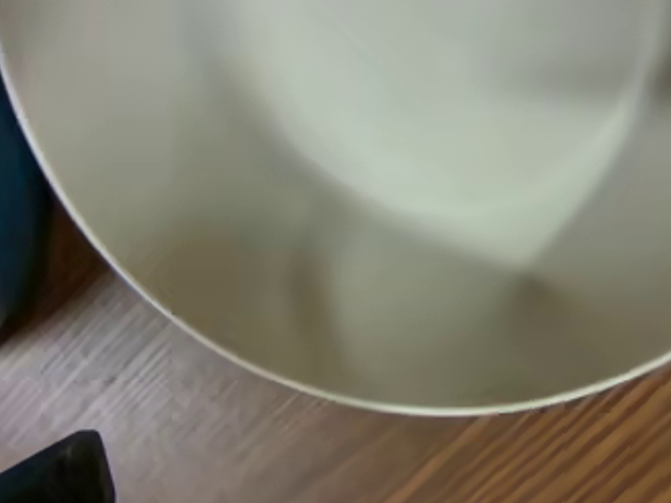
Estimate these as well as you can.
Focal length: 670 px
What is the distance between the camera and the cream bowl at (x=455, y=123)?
Roughly 19.1 centimetres.
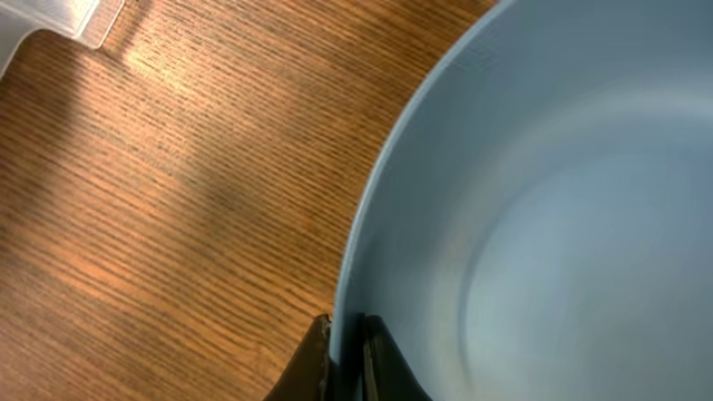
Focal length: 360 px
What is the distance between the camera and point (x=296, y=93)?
Roughly 12.6 centimetres.
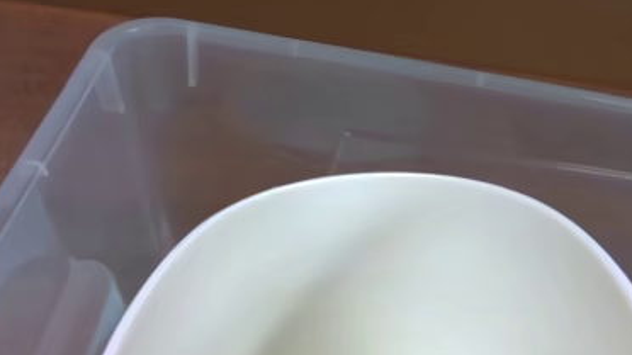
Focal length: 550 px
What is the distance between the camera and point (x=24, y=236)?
Roughly 16.3 centimetres.
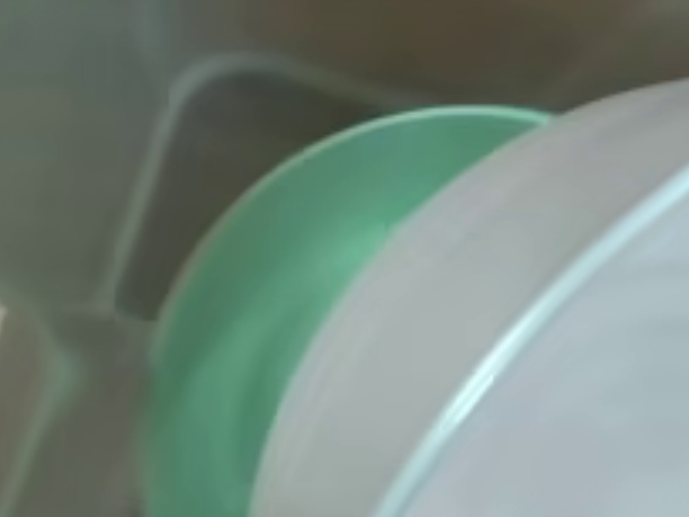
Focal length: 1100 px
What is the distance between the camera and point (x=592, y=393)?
Roughly 13.0 centimetres.
